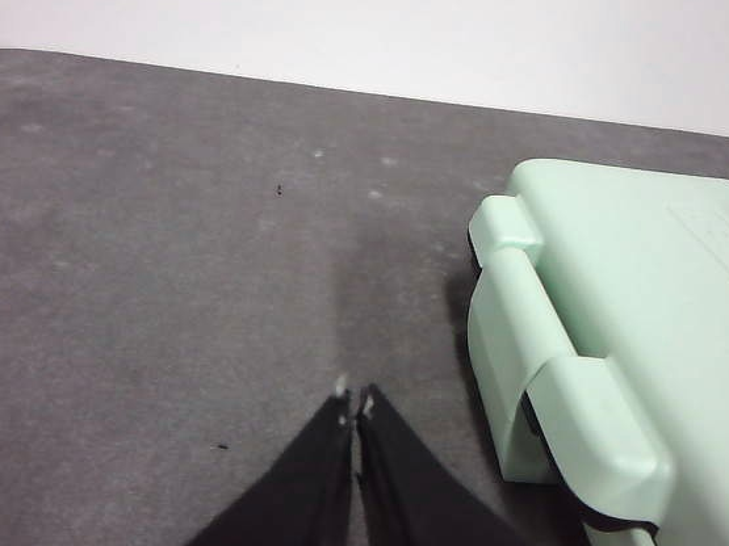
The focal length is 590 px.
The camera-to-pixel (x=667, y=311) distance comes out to 22.5 cm.
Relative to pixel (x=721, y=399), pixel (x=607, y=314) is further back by 3.7 cm.
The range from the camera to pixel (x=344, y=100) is 66.2 cm.
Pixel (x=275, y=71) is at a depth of 68.4 cm.
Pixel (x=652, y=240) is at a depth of 27.3 cm.
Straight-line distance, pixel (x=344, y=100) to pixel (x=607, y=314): 49.8 cm.
